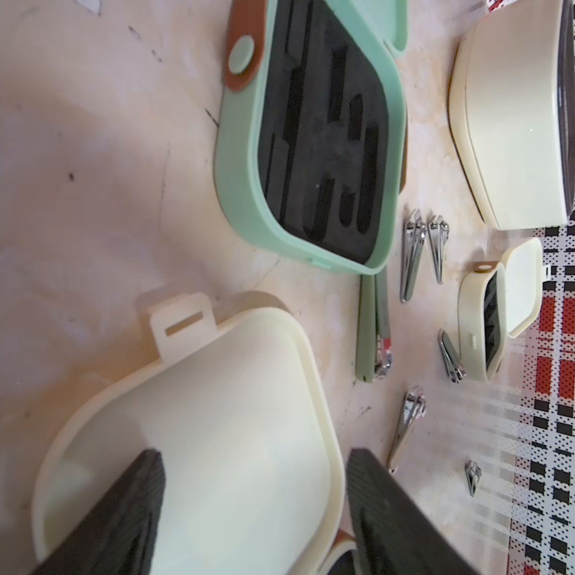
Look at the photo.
**Give the two-axis move, ignoring depth, that centers the gripper on the mint green case at pixel (384, 40).**
Right 3 inches / up 5 inches

**What forward advance puts the fingertips level with the mint green case at pixel (384, 40)?**
About 5 inches

**How far does the TCP still need to travel forward to reach the level of the lid at pixel (227, 406)?**
About 1 inch

